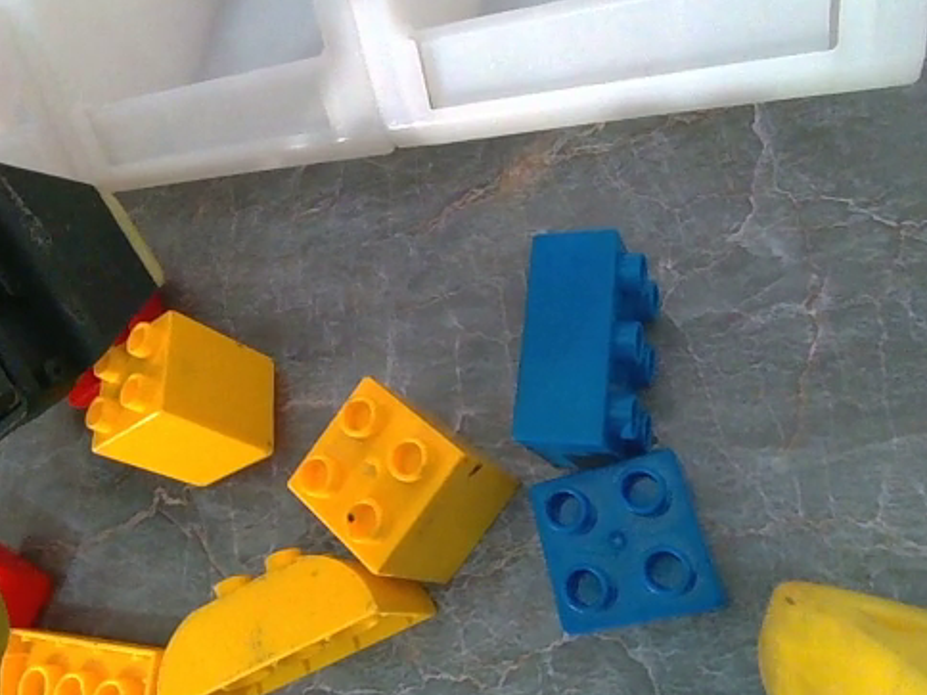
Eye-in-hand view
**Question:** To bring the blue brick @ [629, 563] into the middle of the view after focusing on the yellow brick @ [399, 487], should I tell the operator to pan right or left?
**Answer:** right

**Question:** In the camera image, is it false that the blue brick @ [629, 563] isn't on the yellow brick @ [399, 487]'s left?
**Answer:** no

